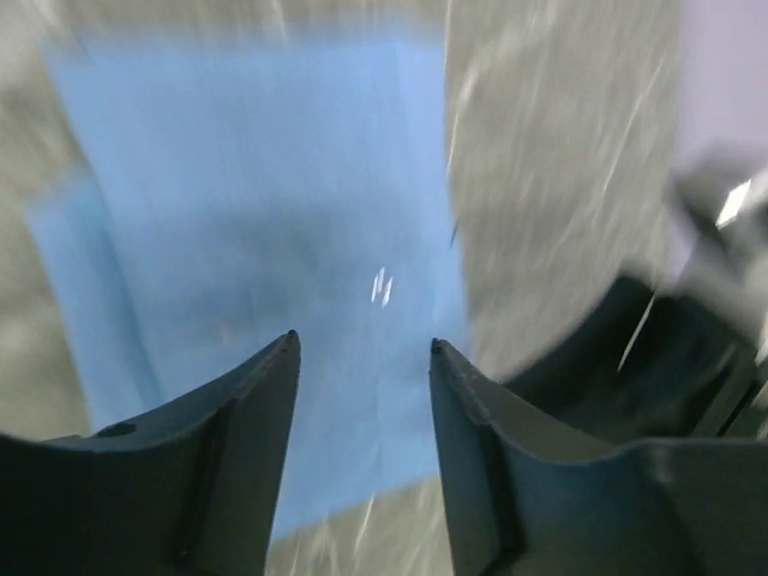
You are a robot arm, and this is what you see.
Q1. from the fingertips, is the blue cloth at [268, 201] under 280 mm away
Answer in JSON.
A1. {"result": true}

